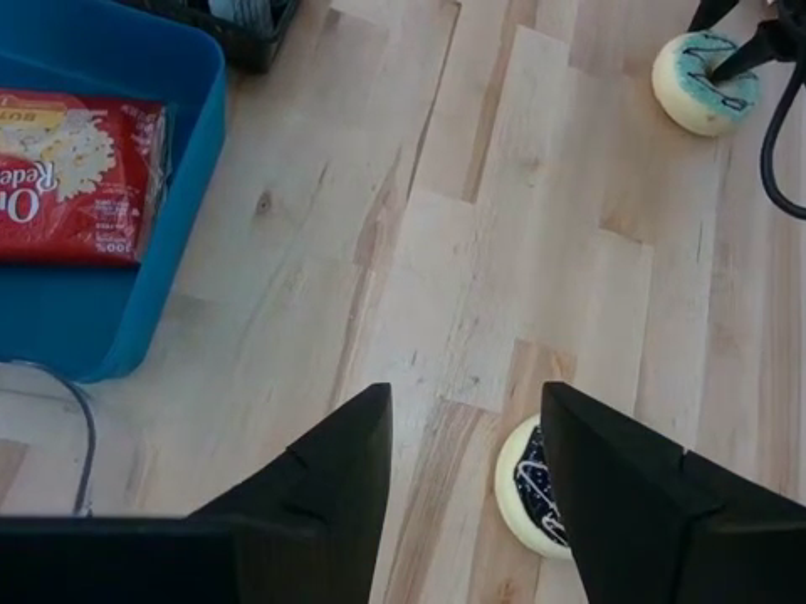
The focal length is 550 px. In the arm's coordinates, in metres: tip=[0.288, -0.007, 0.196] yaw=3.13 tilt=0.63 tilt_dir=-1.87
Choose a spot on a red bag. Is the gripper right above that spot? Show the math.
Red bag: pixel (22, 173)
Where the gripper would land: (366, 431)
Gap right in the picture ≈ -0.184 m
Gap up in the picture ≈ 0.129 m
Picture right, in the arm's axes = (cos(yaw), sin(yaw)) = (cos(3.13), sin(3.13)) = (-1.000, 0.012)
Picture up, in the arm's axes = (-sin(yaw), cos(yaw)) = (-0.012, -1.000)
Move = gap right × picture right + gap up × picture up = -0.184 × (-1.000, 0.012) + 0.129 × (-0.012, -1.000) = (0.182, -0.131) m
Goal = tip + move = (0.288, -0.007) + (0.182, -0.131) = (0.470, -0.138) m
Distance to move = √(0.182² + (-0.131)²) = 0.224 m
Lined up (within 0.02 m)? 0.224 ≥ 0.02, so no
